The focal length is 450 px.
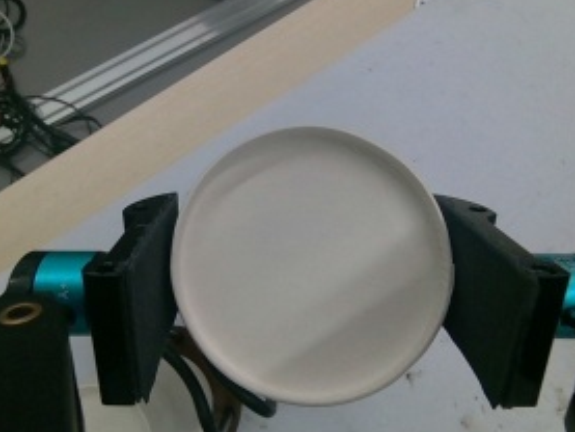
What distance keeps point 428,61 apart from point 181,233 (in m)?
0.38

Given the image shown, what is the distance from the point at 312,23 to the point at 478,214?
0.38m

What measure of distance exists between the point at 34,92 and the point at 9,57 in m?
0.12

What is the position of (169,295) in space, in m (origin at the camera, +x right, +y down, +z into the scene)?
(-0.025, 0.017, 0.095)

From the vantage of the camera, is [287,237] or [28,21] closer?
[287,237]

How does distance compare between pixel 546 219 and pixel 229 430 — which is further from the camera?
pixel 546 219

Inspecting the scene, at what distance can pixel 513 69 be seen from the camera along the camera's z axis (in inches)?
16.39

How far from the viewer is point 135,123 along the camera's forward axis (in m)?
0.40

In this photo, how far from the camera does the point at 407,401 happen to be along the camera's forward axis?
1.097 feet

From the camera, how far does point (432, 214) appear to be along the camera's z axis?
0.315 feet

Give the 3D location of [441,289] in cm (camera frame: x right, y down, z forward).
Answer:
(3.1, 1.5, 9.4)

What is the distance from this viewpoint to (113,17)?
1143 millimetres

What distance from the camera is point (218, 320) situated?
0.09m

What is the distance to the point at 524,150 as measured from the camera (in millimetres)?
395

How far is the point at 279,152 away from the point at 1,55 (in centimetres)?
128.0

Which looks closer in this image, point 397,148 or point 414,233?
point 414,233

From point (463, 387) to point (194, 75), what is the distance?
0.35 m

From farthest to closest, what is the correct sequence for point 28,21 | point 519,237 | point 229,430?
1. point 28,21
2. point 519,237
3. point 229,430

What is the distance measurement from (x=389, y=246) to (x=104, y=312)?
0.06 meters

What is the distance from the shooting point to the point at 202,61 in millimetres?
1119

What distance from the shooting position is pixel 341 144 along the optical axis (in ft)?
0.32

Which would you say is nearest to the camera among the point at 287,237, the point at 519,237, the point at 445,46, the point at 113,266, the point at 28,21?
the point at 113,266

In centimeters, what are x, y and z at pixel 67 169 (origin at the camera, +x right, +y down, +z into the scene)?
(-19.2, -4.1, 38.2)
